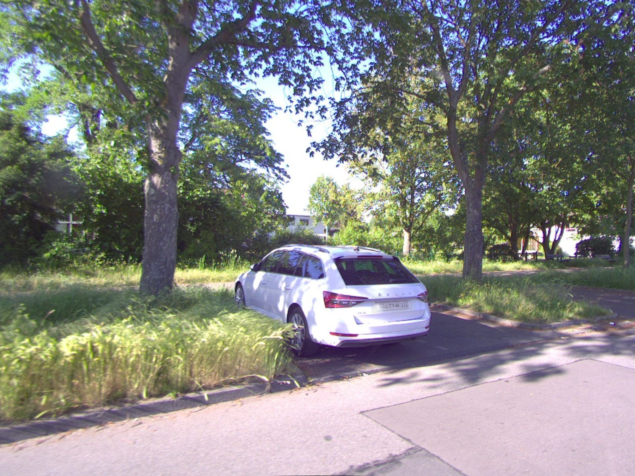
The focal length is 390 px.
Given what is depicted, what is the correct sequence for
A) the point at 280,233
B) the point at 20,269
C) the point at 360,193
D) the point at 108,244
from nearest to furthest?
the point at 20,269 < the point at 108,244 < the point at 280,233 < the point at 360,193

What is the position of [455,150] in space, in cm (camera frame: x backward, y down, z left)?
(-1036, -224, -369)

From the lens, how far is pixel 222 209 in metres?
16.2

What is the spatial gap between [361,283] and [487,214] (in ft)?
85.9

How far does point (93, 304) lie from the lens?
6.01m

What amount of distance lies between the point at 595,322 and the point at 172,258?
8.37 m

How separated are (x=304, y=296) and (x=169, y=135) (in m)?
3.56

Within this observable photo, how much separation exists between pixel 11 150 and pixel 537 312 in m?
15.5

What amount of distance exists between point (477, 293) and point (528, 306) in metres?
1.13

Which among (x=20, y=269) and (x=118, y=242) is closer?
(x=20, y=269)

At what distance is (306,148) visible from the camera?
9.19 meters

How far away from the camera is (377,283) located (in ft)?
16.4

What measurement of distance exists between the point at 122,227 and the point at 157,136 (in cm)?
926

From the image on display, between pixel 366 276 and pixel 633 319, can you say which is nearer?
pixel 366 276

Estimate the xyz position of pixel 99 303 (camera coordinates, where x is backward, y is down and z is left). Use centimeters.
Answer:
(-610, 97, 336)

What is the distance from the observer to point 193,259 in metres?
15.5

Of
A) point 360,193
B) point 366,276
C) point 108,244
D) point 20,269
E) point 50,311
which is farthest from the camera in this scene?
point 360,193

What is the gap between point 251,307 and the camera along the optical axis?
23.9 feet

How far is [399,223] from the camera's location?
880 inches

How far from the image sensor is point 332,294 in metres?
4.91

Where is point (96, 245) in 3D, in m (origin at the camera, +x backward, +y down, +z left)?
(-14.01, 0.26, 7.84)

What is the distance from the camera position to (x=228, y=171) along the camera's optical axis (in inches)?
1230

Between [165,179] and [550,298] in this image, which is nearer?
[165,179]
